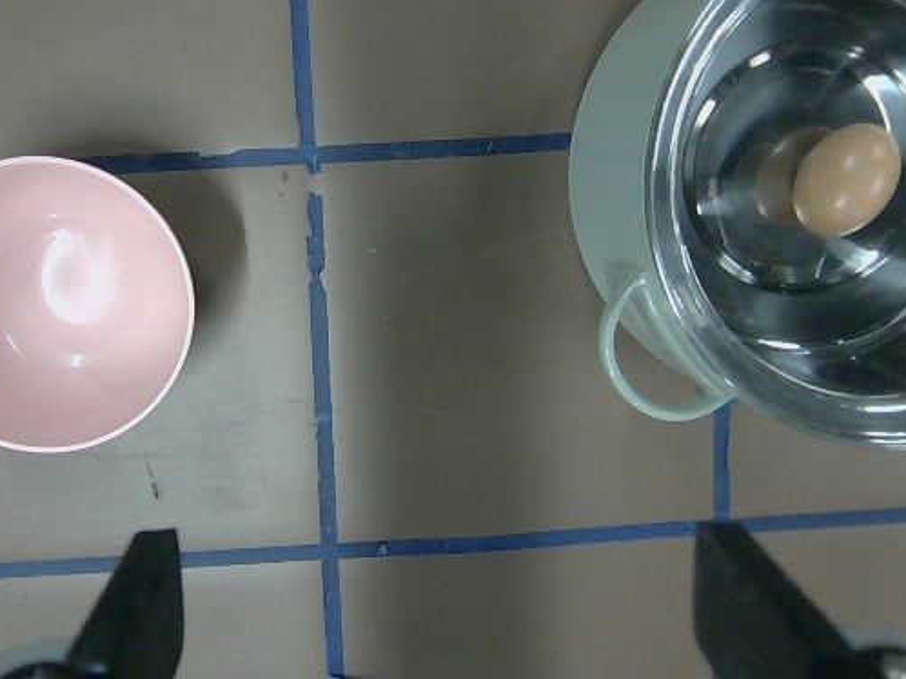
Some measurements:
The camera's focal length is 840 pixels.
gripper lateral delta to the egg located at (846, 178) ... right by 22.3 cm
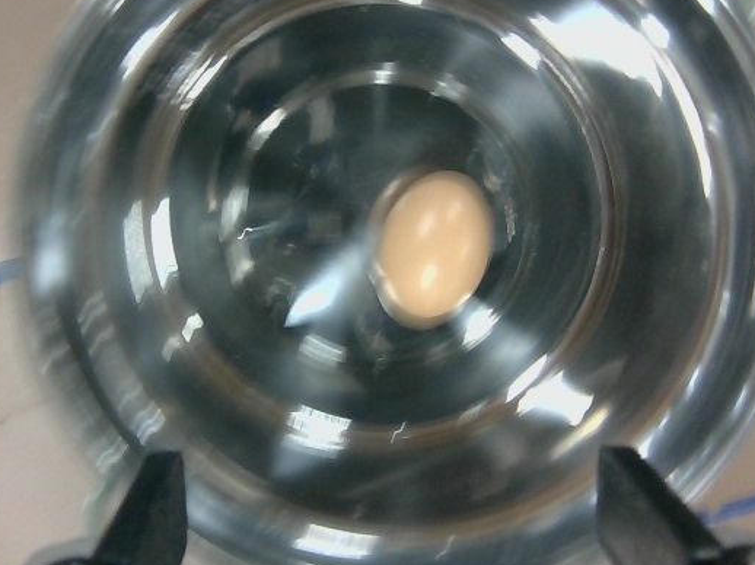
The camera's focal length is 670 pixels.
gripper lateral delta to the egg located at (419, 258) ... right by 2.5 cm
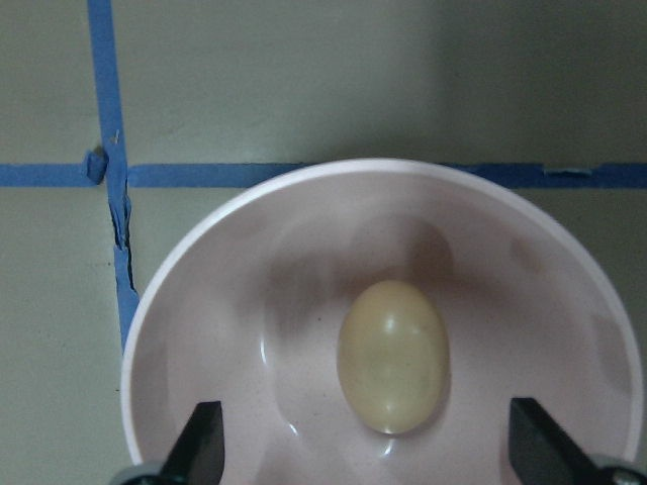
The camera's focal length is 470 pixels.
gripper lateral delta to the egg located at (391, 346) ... right by 1.1 cm
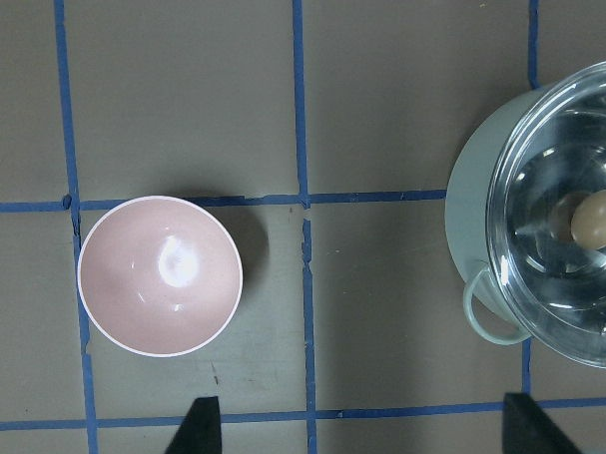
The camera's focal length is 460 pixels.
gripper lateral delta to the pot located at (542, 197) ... right by 20.6 cm
